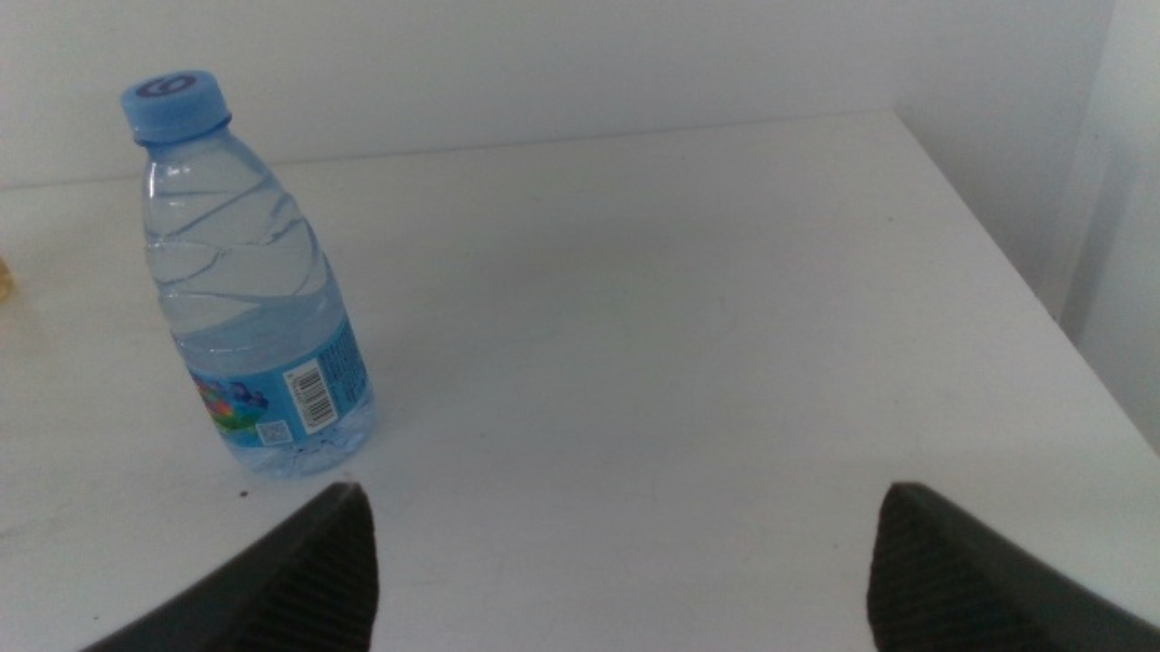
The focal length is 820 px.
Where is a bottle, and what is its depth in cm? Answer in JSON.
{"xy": [247, 287], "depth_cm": 30.3}
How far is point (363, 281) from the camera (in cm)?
48.1
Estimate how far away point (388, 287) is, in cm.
47.4
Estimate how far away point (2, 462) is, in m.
0.378
